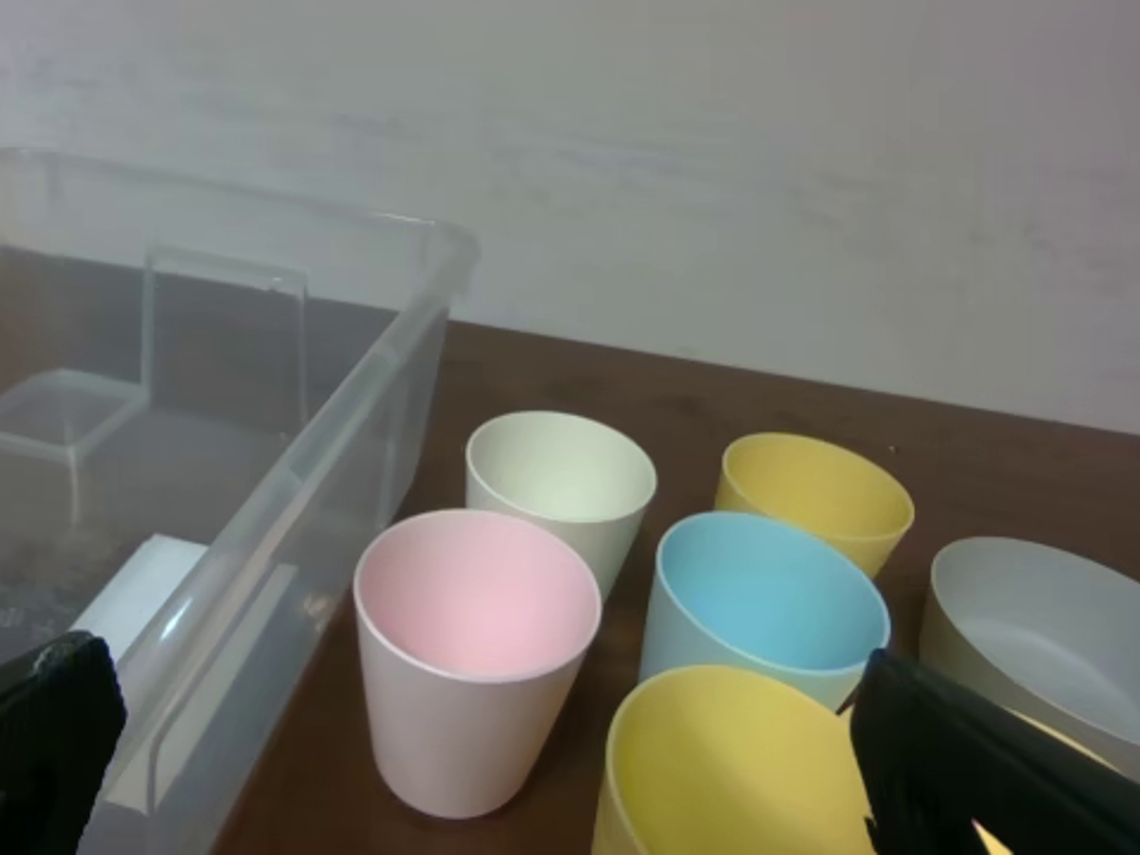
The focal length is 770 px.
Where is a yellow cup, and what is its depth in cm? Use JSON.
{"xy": [796, 478], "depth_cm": 35.1}
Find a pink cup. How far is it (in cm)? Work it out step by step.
Location: (478, 606)
Edge pixels: (390, 786), (513, 519)
Span in pixels = √((513 − 390)² + (786 − 519)²) = 294 px
Actual span ≈ 9.9 cm
Distance from the camera = focal length × actual span / span in pixels = 770 × 9.9 / 294 = 25.9 cm
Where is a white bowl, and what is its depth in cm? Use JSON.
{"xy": [1048, 632], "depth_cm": 36.6}
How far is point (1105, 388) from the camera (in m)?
0.580
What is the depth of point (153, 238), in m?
0.411
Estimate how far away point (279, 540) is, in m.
0.193
